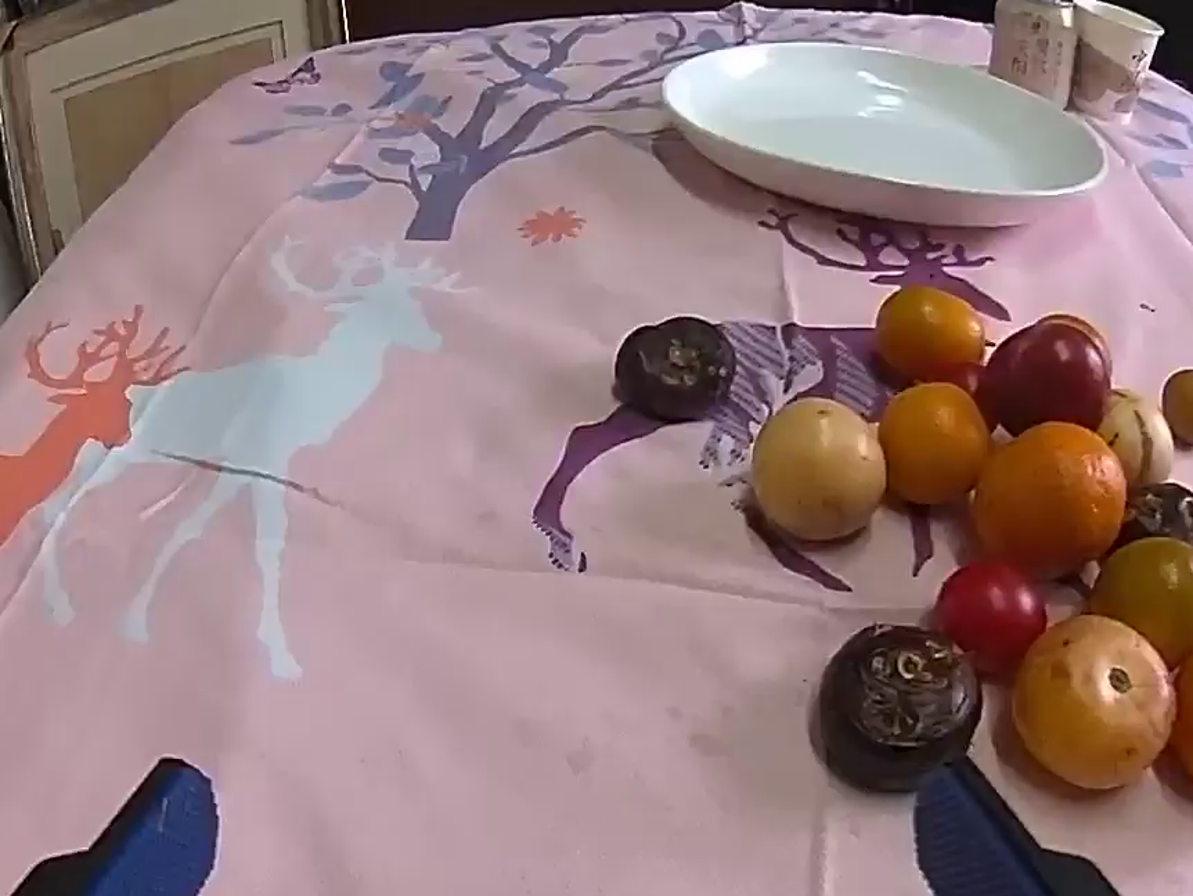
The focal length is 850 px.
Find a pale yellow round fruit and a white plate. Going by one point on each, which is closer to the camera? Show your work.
Pale yellow round fruit: pixel (818, 459), depth ≈ 22.6 cm
White plate: pixel (849, 126), depth ≈ 45.6 cm
Depths: 22.6 < 45.6
Closer to the camera: pale yellow round fruit
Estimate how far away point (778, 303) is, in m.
0.328
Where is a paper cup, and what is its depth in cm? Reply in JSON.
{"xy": [1117, 39], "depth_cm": 43.7}
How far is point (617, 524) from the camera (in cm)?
25.3
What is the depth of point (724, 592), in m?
0.234
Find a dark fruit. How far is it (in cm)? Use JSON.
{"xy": [903, 695], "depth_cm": 18.2}
